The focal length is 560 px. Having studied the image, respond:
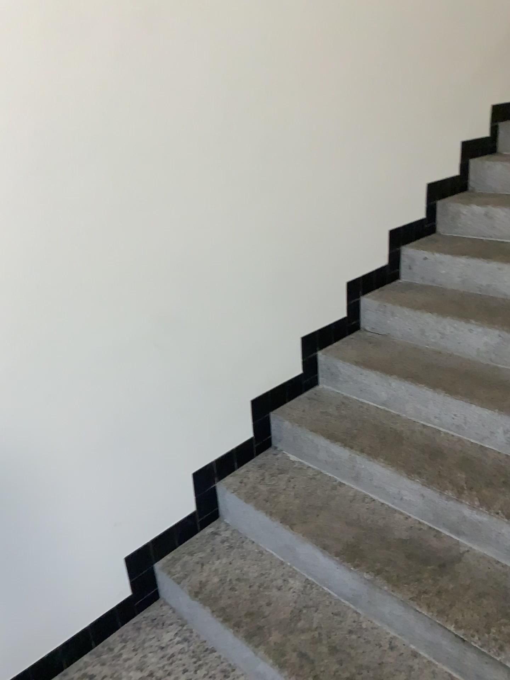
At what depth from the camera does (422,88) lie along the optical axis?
95.7 inches

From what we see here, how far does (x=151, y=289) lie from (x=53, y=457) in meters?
0.54

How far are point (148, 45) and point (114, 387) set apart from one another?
3.08ft

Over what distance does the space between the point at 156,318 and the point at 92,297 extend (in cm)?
23

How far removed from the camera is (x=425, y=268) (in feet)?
8.18

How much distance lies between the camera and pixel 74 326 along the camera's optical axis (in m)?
1.51

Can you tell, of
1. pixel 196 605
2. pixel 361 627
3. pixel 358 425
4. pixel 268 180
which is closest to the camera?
pixel 361 627

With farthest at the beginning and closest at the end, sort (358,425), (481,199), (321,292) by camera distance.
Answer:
(481,199) → (321,292) → (358,425)

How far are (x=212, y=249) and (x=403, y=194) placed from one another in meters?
1.14

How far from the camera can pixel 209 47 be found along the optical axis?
162cm

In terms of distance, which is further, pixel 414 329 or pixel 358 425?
pixel 414 329

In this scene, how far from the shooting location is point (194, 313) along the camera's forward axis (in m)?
1.80

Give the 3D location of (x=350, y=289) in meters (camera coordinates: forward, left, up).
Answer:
(2.39, -0.41, 0.18)

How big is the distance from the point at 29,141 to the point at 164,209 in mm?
425

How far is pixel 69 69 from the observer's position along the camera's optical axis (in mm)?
1345

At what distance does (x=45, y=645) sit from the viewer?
168cm

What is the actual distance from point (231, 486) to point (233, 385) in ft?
1.21

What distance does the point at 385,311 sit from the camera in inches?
92.5

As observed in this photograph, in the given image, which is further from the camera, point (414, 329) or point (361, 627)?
point (414, 329)

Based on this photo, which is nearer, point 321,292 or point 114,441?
point 114,441

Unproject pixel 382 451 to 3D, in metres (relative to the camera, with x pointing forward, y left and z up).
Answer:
(1.90, -0.43, -0.40)

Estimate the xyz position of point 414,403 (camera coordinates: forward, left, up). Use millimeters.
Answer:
(2035, -578, -257)

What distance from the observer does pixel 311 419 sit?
6.94 feet
